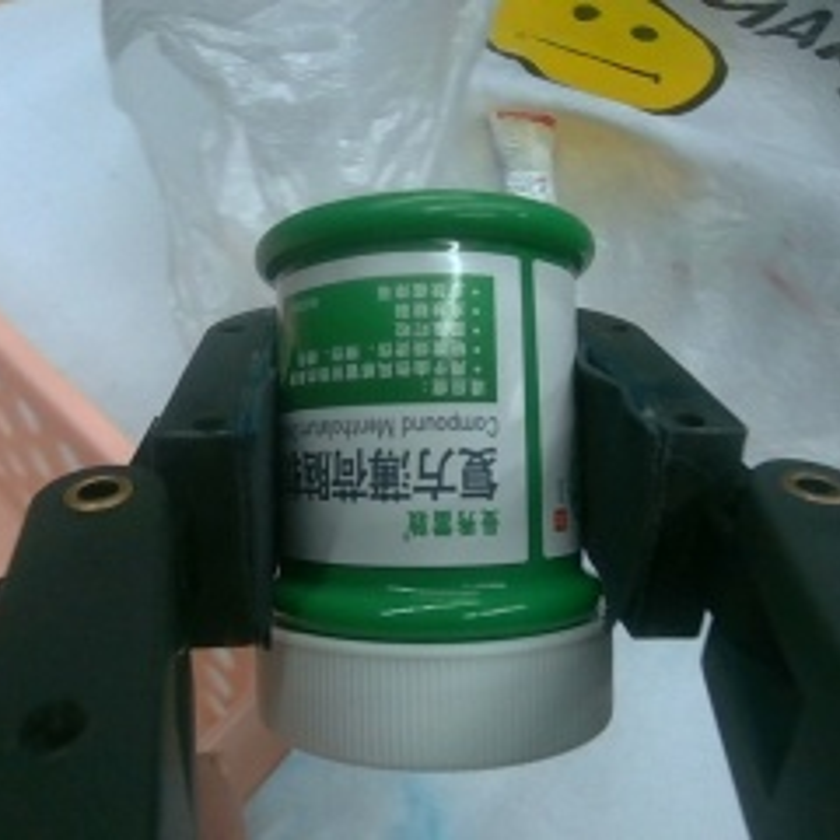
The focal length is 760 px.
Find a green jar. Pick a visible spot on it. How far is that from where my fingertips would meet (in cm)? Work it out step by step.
Where the fingertips would meet: pixel (412, 387), depth ≈ 10.8 cm
Green jar: pixel (435, 593), depth ≈ 8.4 cm
Forward = object depth - fingertip depth = 8.4 - 10.8 = -2.4 cm
Right of the fingertips ≈ 0.2 cm
Down from the fingertips ≈ 2.4 cm
Straight-line distance = √(forward² + right² + down²) = √((-2.4)² + 0.2² + 2.4²) = 3.4 cm
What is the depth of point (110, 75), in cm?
34.9
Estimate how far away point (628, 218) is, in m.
0.34
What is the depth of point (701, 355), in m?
0.29
